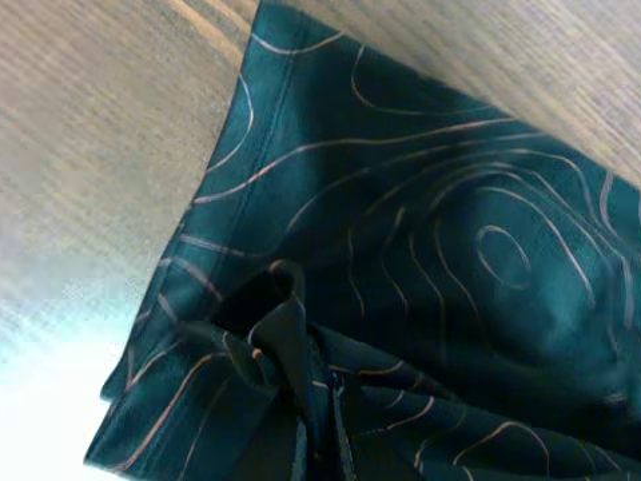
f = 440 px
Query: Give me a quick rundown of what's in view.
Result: A dark teal cloth with thin, pale, wavy contour-like lines lies on a brownish tabletop. It is spread fairly flat in the upper part and bunched into folds near the bottom center. There's a bright glare on the table at the lower left.
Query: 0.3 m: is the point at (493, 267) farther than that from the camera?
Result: no
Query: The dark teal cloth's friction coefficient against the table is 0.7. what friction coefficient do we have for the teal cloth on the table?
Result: The teal cloth's friction coefficient against the table is 0.7.
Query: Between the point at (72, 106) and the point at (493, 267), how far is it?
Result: about 0.18 m
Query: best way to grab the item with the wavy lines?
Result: Pinch a raised fold and lift slowly
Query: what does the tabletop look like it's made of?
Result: Wood, or a wood-grain finish
